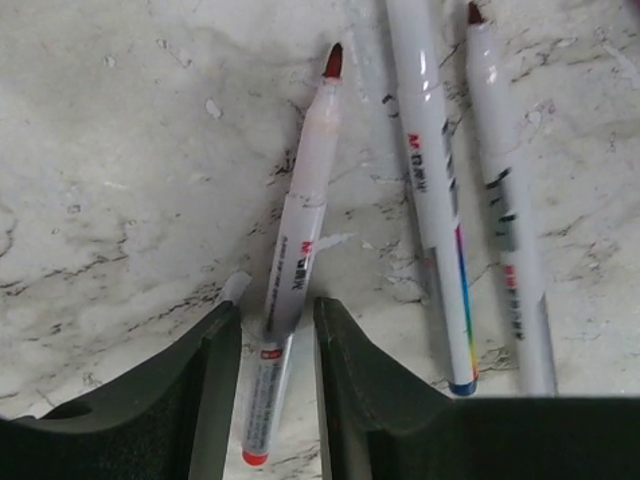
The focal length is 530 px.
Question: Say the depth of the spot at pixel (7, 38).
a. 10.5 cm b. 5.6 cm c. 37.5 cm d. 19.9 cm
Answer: a. 10.5 cm

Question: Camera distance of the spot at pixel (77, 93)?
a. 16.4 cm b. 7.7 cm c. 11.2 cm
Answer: c. 11.2 cm

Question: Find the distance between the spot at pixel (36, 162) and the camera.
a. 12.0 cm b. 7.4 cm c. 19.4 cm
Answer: a. 12.0 cm

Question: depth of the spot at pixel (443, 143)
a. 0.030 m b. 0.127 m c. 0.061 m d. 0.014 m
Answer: b. 0.127 m

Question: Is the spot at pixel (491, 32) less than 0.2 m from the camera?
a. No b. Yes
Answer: b. Yes

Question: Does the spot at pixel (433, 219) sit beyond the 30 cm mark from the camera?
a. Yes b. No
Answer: b. No

